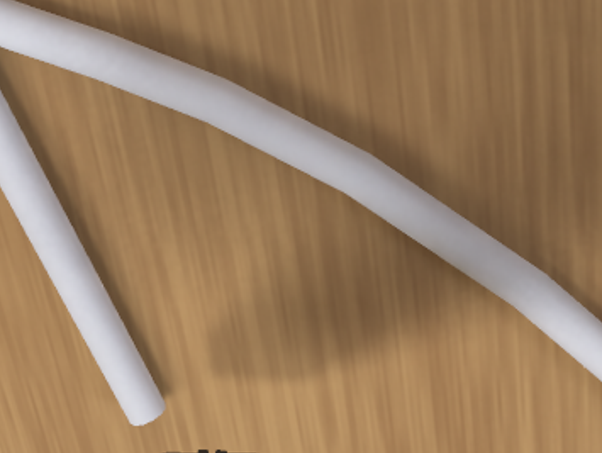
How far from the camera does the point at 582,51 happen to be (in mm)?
111

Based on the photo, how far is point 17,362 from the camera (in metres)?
0.123

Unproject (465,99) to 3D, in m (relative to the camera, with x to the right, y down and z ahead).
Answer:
(0.022, -0.017, 0.113)

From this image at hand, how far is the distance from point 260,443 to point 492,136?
61 millimetres

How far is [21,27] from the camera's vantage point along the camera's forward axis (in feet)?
0.335

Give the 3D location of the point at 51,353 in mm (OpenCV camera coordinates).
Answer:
(-41, 21, 123)

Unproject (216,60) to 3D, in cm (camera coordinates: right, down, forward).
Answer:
(-1.2, -2.3, 11.0)

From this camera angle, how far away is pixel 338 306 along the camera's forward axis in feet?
0.398

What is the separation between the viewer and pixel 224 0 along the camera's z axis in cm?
10.8

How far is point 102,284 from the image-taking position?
0.385 feet

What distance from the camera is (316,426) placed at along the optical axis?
12.7cm

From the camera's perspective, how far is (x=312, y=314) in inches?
4.79

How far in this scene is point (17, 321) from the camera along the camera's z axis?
0.121 m

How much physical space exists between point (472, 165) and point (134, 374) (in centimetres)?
5.9
